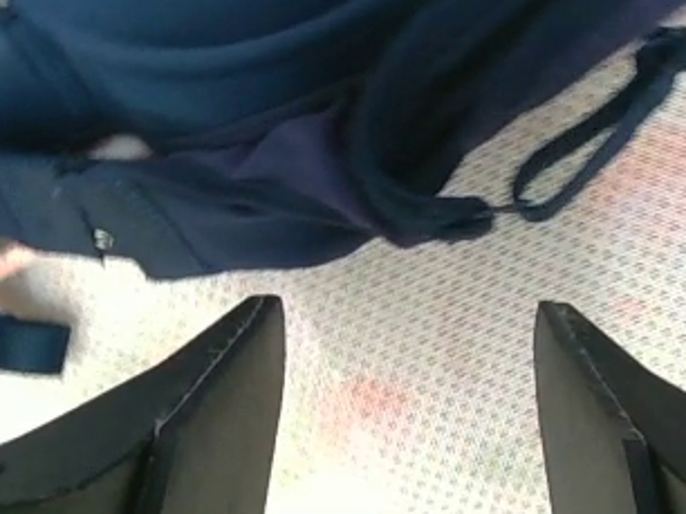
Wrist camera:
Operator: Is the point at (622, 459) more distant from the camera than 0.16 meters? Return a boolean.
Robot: false
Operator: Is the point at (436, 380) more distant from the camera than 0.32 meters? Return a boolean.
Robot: false
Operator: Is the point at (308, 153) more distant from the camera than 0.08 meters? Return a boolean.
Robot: true
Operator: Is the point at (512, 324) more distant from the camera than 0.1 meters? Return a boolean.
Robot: true
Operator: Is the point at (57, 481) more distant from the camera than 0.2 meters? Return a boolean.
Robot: false
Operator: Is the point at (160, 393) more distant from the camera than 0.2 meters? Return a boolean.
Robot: false
